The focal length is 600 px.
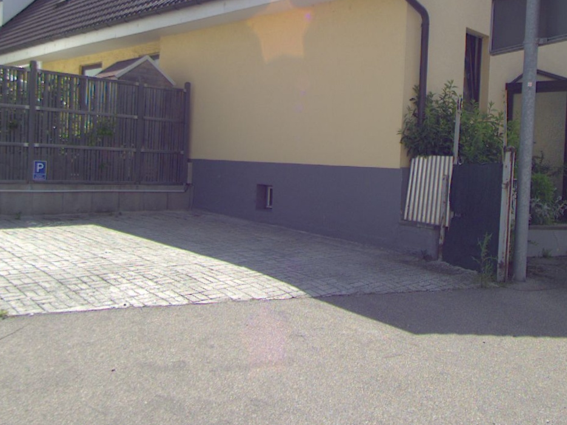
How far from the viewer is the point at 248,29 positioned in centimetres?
1034

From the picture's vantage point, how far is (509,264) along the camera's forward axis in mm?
7060

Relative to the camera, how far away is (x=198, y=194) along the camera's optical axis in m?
11.6

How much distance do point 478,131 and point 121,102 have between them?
6296 mm

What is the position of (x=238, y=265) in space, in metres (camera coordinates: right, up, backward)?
(-0.48, -0.56, -6.60)

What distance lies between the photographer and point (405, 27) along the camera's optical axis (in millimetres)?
8076

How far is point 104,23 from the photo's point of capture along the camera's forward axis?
12.8m

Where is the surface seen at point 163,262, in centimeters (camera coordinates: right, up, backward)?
(-128, -52, -649)

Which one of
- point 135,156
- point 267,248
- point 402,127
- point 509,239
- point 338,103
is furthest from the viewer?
point 135,156

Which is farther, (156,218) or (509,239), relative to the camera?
(156,218)

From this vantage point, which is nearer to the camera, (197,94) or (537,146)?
(537,146)

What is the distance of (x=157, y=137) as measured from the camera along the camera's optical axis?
11325 mm

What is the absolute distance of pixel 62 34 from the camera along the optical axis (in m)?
14.4

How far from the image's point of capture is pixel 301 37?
938 centimetres

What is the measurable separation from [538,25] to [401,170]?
96.8 inches

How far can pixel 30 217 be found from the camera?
9333mm

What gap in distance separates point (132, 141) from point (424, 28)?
559 cm

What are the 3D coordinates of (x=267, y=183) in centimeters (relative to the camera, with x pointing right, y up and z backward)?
(-29, 50, -1051)

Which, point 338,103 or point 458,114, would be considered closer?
point 458,114

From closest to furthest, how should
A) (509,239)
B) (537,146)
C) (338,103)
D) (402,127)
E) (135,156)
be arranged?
1. (509,239)
2. (402,127)
3. (338,103)
4. (537,146)
5. (135,156)

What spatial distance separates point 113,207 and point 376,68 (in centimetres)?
535

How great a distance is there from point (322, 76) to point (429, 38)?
1673 millimetres

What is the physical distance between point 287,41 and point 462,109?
122 inches
